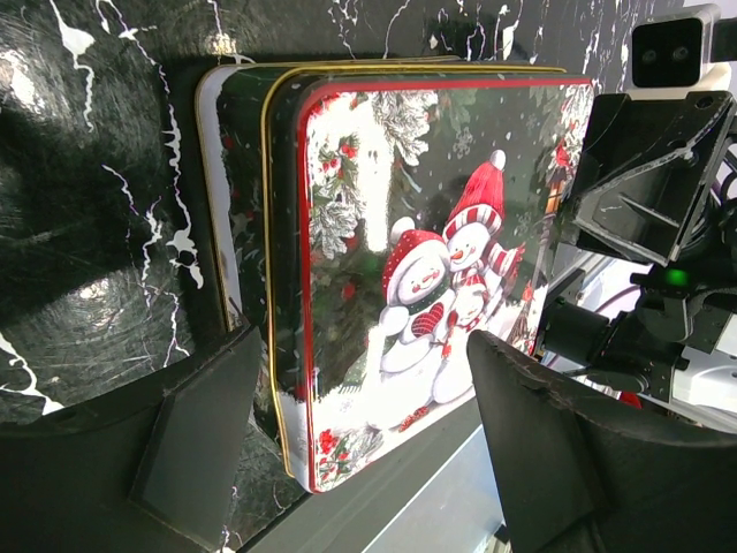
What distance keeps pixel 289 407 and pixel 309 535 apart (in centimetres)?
18.9

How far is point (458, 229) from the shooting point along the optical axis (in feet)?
0.61

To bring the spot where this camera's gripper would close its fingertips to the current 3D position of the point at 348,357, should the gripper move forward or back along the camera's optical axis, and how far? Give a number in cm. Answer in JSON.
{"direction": "forward", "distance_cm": 2.1}

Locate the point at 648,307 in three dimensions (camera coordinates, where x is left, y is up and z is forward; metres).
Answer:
(-0.232, -0.022, 0.370)

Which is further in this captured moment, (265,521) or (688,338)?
(688,338)

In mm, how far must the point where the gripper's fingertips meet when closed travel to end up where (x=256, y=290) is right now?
45

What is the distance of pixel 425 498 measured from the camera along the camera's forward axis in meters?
0.46

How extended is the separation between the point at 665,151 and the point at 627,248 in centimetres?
5.6

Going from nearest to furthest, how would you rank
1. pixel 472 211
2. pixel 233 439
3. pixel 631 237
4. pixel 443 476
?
1. pixel 233 439
2. pixel 472 211
3. pixel 631 237
4. pixel 443 476

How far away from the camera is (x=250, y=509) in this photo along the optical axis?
258 millimetres

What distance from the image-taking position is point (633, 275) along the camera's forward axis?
1.246 feet

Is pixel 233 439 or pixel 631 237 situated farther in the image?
pixel 631 237

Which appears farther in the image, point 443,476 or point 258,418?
point 443,476

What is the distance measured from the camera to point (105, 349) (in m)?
0.16

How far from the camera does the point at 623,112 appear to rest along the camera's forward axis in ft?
0.94

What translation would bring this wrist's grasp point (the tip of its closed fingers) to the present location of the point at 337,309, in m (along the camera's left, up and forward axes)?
(0.009, 0.009, 0.007)

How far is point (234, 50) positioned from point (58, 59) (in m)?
0.06

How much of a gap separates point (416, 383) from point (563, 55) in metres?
0.30

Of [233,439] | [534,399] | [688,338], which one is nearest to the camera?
[534,399]

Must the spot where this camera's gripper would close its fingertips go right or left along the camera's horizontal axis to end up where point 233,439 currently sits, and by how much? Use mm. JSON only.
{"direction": "left", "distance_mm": 35}

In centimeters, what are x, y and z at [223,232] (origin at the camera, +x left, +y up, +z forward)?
(5.5, 1.8, 16.8)

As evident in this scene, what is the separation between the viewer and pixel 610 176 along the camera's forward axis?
0.23 meters

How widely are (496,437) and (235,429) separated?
7.1 centimetres

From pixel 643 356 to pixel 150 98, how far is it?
1.520 feet

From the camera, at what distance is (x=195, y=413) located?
0.312 feet

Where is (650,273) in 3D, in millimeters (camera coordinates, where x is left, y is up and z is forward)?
(-230, 6, 366)

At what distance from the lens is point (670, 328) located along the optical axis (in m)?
0.36
